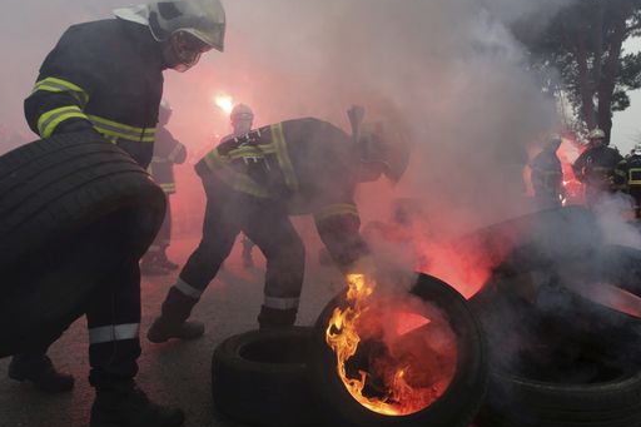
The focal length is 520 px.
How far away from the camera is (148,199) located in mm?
2215

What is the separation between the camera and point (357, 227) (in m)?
2.92

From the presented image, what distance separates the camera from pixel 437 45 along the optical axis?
4009mm

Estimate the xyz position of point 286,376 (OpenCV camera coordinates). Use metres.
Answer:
(-0.16, 0.74, 2.38)

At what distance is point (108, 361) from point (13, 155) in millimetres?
1006

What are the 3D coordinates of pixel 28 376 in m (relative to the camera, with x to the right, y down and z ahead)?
(-1.56, 0.87, 2.84)

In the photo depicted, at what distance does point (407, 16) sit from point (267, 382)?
117 inches

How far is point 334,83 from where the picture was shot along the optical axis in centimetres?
418

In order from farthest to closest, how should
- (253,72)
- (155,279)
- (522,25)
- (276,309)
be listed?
1. (155,279)
2. (253,72)
3. (522,25)
4. (276,309)

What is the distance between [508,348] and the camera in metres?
2.75

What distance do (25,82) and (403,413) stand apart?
24.7 feet

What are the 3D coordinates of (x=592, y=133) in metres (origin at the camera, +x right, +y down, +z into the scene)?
(5.21, -1.53, 9.83)

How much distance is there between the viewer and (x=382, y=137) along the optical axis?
10.3 ft

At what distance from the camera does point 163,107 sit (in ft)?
22.6

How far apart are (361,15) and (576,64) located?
2749 millimetres

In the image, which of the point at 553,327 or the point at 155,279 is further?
the point at 155,279

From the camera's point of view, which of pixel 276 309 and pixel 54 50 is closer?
pixel 54 50

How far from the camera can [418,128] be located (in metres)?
4.05

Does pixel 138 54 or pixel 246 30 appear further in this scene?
pixel 246 30

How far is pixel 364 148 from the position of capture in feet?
10.1

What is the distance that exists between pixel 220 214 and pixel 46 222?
1.56 m

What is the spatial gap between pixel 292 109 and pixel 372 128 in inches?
58.4

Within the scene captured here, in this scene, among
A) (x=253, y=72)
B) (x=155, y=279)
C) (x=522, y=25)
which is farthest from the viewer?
(x=155, y=279)
